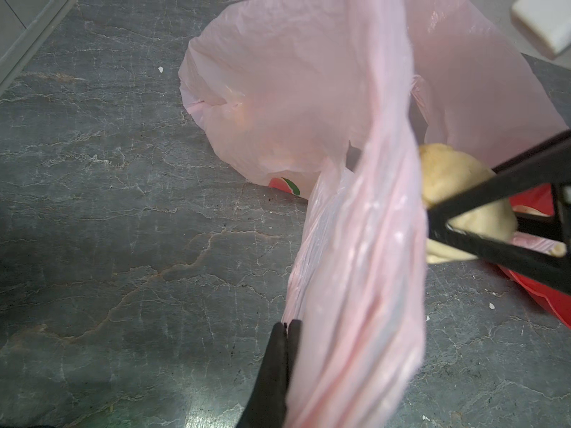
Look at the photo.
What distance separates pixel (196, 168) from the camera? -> ~29.7 centimetres
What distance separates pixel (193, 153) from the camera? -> ~30.2 centimetres
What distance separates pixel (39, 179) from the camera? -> ~26.0 centimetres
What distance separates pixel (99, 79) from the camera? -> ~31.3 centimetres
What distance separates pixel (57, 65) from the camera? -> ~30.8 centimetres
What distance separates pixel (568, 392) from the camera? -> ~29.4 centimetres
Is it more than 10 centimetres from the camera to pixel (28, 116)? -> Yes
